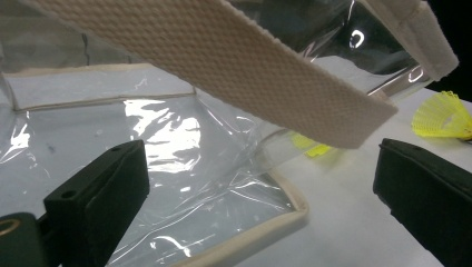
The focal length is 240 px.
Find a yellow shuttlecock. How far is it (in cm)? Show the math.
Location: (441, 118)
Edges: (441, 136), (444, 91)
Apparent size = √((444 − 441)² + (136 − 91)²) = 45 px
Real size ≈ 6.1 cm
Distance from the camera = focal length × real size / apparent size = 240 × 6.1 / 45 = 32.5 cm
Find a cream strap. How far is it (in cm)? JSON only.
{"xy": [194, 36], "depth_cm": 5.9}
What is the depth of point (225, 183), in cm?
19.8
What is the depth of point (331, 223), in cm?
18.3
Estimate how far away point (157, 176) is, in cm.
20.2
